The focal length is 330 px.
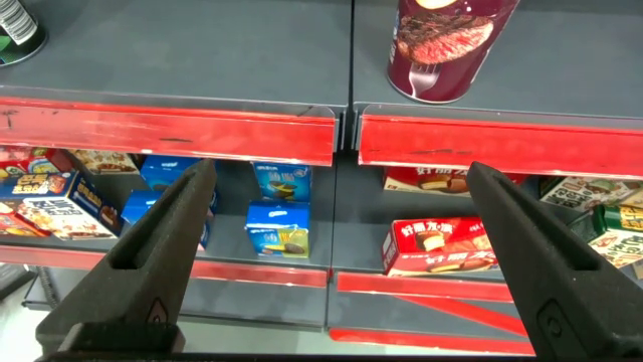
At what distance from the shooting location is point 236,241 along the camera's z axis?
58.3 centimetres

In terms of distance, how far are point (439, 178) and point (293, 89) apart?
1.413ft

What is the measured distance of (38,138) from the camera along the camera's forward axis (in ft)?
0.854

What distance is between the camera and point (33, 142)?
10.32 inches

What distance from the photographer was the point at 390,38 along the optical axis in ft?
0.907

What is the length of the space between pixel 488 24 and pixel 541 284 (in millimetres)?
160

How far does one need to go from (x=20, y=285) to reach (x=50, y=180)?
681 mm

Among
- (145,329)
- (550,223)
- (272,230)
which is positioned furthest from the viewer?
(272,230)

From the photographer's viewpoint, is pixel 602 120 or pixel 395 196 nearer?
pixel 602 120

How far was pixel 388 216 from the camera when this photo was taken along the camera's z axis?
24.38 inches

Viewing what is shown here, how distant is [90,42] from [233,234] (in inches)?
14.86

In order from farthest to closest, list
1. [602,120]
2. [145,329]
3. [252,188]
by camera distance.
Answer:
[252,188]
[602,120]
[145,329]

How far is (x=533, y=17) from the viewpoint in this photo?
0.940ft

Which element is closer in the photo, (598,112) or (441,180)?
(598,112)

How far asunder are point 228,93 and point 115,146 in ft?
0.339

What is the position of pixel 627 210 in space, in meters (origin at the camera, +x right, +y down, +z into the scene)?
(0.441, 0.041, 0.466)

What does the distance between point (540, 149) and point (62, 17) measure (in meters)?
0.427

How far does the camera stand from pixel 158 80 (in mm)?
258

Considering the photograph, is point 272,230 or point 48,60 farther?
point 272,230

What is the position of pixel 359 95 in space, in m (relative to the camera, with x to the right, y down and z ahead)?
(0.029, -0.064, 0.244)

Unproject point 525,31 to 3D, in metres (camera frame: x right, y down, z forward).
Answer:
(0.176, -0.128, 0.277)

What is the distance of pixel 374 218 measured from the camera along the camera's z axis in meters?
0.618

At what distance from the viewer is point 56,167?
598 mm
